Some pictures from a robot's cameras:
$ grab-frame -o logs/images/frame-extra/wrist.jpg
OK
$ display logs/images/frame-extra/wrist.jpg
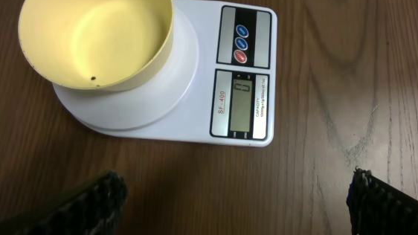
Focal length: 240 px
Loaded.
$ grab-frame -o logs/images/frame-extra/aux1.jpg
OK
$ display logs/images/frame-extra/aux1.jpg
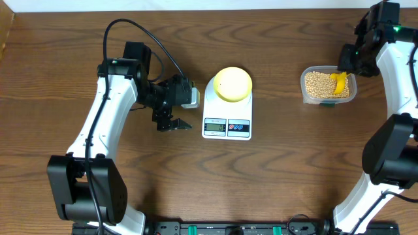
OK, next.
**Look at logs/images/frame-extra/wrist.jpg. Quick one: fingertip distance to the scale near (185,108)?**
15.0 centimetres

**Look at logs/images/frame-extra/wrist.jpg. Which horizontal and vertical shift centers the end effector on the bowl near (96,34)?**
13.4 centimetres to the left, then 2.9 centimetres up

